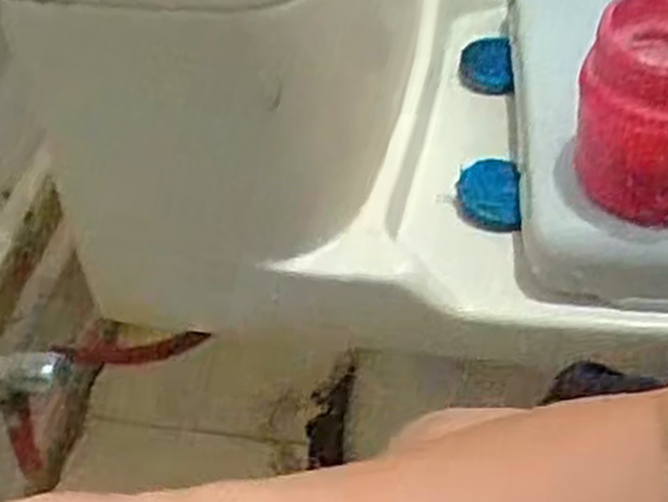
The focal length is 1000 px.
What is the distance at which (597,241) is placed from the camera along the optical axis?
602 mm

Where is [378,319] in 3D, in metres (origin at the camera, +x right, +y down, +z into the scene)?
(0.029, 0.043, 0.637)

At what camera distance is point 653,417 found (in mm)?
383

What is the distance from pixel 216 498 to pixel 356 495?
5.4 centimetres

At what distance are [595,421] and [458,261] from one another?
27.0cm

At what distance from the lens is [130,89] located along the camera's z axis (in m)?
0.569

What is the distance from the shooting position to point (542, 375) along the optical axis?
24.75 inches

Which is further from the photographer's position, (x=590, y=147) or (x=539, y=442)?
(x=590, y=147)

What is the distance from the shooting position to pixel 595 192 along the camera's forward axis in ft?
1.964

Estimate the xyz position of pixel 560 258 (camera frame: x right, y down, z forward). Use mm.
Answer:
(137, 5, 604)

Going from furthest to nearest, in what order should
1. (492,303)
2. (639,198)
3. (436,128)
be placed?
(436,128), (492,303), (639,198)

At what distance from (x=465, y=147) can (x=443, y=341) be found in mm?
206

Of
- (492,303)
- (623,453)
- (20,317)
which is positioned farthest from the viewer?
(20,317)

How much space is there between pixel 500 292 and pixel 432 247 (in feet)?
0.173

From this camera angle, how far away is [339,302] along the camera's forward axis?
0.630 meters

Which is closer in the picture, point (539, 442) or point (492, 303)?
point (539, 442)

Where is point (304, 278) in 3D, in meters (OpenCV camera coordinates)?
(-0.018, 0.017, 0.622)

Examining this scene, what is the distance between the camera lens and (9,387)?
724mm

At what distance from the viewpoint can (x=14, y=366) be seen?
71.7cm

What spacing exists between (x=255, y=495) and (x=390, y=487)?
0.052 meters

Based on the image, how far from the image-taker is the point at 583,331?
0.611 m

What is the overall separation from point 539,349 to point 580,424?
0.233 metres

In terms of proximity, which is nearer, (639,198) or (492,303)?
(639,198)
